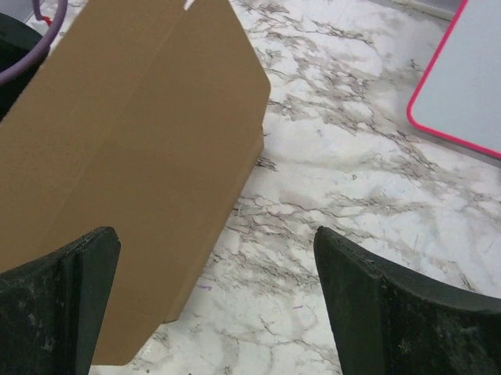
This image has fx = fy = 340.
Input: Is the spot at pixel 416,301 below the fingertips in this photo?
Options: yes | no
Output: yes
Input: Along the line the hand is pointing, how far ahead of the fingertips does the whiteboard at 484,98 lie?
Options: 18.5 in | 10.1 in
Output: 10.1 in
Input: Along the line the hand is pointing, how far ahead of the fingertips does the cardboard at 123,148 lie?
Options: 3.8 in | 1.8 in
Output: 3.8 in
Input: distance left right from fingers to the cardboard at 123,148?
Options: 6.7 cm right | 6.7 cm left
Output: 6.7 cm left
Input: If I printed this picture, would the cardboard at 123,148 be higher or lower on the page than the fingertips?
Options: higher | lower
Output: higher
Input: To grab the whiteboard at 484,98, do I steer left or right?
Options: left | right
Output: right
